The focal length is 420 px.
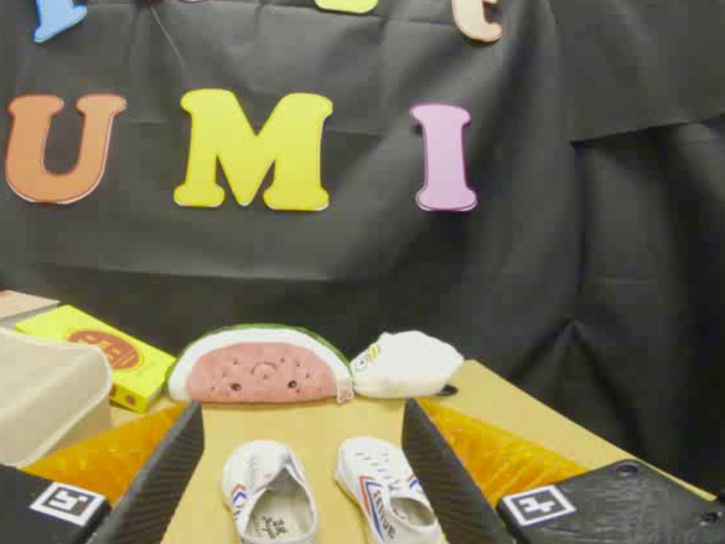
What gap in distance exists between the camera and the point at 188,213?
87.1 centimetres

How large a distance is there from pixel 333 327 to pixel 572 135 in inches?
35.20

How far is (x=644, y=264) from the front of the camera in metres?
0.83

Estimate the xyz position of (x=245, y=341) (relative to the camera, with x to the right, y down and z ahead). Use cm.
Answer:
(-17.7, 12.7, 62.2)

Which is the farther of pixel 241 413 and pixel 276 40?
pixel 276 40

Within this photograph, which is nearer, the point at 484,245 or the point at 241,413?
the point at 241,413

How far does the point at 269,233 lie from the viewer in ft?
3.03

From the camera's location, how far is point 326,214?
0.95 m

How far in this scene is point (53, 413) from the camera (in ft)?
0.94

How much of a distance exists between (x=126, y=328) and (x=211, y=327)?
0.21 metres

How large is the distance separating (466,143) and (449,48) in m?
0.33

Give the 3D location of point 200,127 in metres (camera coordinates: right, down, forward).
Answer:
(-0.374, -0.378, 0.858)

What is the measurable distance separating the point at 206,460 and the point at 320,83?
3.066 ft

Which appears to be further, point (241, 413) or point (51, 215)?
point (51, 215)

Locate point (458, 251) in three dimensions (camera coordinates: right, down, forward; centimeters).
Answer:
(24.6, -5.4, 104.5)

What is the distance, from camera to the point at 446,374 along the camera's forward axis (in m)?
0.67

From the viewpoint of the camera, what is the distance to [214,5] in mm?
816

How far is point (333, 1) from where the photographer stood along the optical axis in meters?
0.89

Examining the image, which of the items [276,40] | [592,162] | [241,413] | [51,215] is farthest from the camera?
[592,162]

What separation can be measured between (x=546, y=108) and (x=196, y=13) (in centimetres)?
101.2

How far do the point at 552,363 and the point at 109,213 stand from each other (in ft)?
4.02

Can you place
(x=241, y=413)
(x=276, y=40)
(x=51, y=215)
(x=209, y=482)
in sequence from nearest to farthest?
(x=209, y=482) < (x=241, y=413) < (x=51, y=215) < (x=276, y=40)

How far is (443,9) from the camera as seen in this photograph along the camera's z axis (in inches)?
38.31
